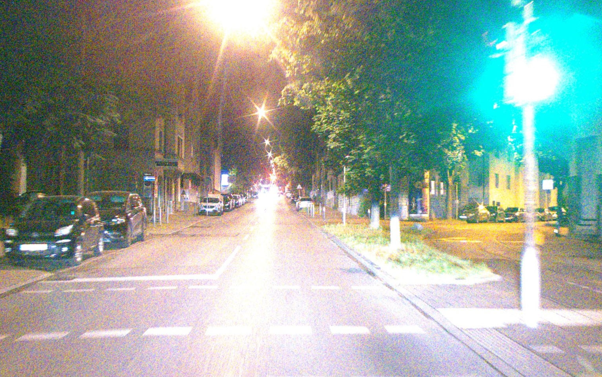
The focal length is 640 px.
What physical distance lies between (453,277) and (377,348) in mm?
4951

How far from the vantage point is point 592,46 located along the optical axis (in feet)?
78.6

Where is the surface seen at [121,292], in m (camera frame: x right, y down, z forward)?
(-2.94, 1.61, 10.38)

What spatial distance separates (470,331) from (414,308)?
5.14 ft

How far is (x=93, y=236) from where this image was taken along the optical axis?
51.4 feet

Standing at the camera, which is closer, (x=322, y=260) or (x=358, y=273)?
(x=358, y=273)

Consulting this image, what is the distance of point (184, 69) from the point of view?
38.3 meters

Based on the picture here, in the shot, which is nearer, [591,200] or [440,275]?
[440,275]

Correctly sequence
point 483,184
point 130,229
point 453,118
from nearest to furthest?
point 453,118 < point 130,229 < point 483,184

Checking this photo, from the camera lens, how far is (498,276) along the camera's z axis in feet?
37.3

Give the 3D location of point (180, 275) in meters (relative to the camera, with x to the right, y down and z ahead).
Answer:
(-2.35, 1.61, 12.47)

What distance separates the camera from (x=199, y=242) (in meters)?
21.7

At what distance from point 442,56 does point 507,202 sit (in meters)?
58.4

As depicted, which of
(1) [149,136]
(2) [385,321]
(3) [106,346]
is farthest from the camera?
(1) [149,136]

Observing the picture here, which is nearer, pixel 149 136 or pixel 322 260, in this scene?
pixel 322 260

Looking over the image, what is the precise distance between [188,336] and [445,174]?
44165 millimetres

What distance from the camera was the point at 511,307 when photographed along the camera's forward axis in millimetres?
8510

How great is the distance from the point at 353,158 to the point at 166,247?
8.97 meters

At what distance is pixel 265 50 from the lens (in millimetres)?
16430

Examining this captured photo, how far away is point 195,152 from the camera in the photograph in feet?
218

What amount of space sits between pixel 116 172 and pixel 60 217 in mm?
31174

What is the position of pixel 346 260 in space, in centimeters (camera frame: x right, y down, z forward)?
(109, 166, 1538)

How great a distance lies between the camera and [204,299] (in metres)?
9.45
